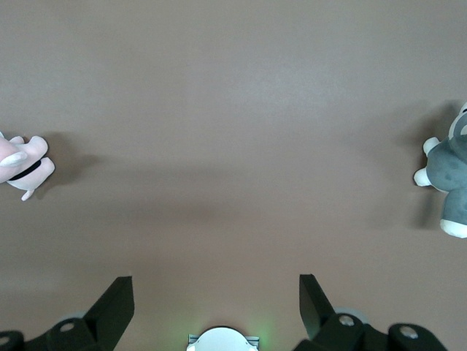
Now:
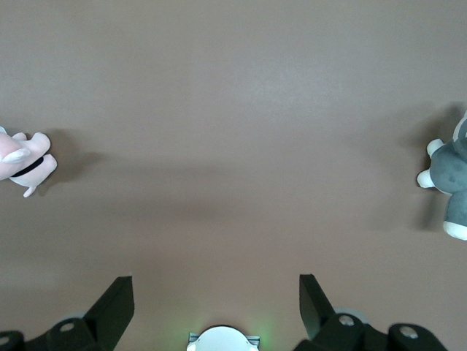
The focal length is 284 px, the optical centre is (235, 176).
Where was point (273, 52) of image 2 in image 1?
[268, 53]
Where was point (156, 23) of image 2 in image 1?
[152, 25]
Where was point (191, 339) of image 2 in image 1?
[191, 341]
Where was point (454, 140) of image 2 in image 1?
[450, 138]
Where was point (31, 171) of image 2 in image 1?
[28, 174]
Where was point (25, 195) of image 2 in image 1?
[23, 199]
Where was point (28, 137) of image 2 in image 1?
[25, 141]
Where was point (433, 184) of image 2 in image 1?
[429, 182]
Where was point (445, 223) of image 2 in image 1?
[442, 221]
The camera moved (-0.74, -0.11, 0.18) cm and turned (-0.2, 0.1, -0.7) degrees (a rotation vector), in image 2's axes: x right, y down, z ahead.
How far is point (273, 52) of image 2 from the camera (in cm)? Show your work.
Same point in image 1: (268, 53)
Lens distortion: small
Corrected for the turn = (268, 53) rotated by (0.2, -0.1, 0.7) degrees = (269, 52)
Parallax in x = 269 - 273 = -4 px, too small to triangulate
Depth by eye ≈ 60.1 cm
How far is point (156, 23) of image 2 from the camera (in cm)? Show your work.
Same point in image 1: (152, 25)
Lens distortion: small
Corrected for the turn = (152, 25) rotated by (0.2, -0.1, 0.7) degrees = (153, 23)
Parallax in x = 153 - 156 = -3 px, too small to triangulate
Depth by eye ≈ 59.6 cm
